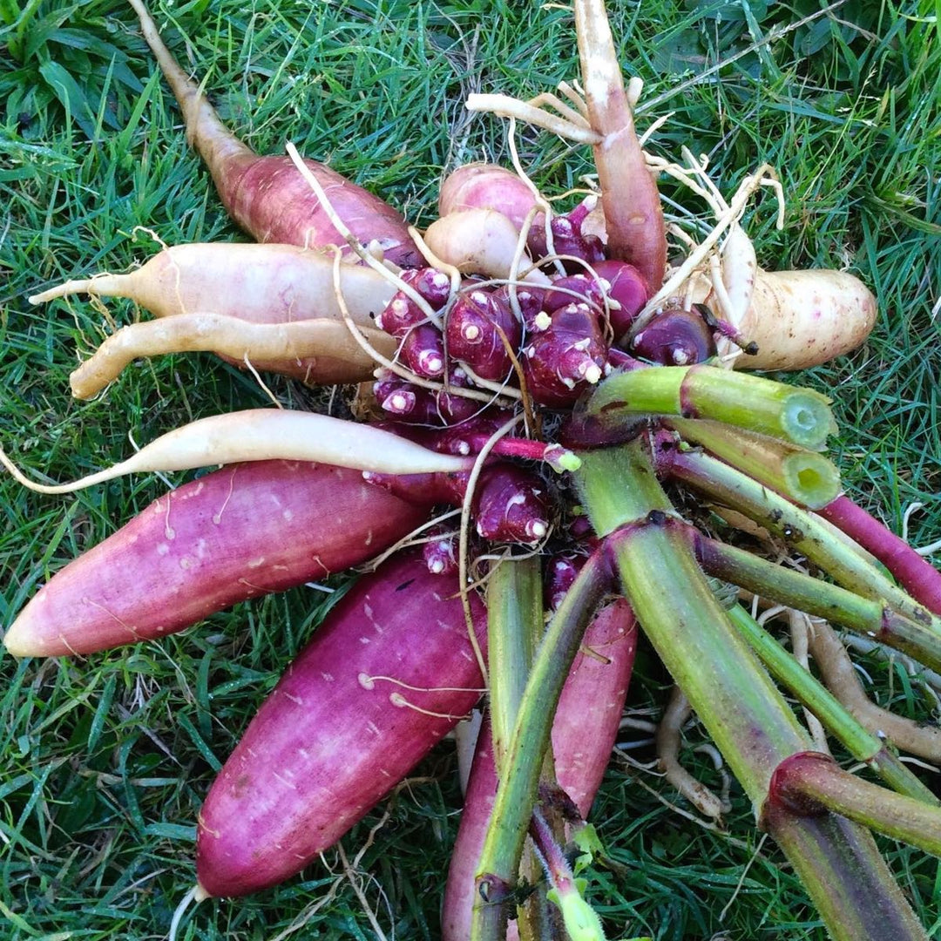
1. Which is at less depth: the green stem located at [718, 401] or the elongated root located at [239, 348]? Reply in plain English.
The nearer one is the green stem.
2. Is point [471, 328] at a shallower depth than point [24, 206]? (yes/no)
yes
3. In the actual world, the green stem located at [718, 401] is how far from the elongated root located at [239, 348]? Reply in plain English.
Roughly 0.236 metres.
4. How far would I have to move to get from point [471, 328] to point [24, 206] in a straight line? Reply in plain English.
They're about 0.340 metres apart.
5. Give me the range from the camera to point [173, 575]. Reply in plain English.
About 0.724 metres from the camera.
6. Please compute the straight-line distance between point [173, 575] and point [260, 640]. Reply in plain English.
Straight line: 0.110 metres.
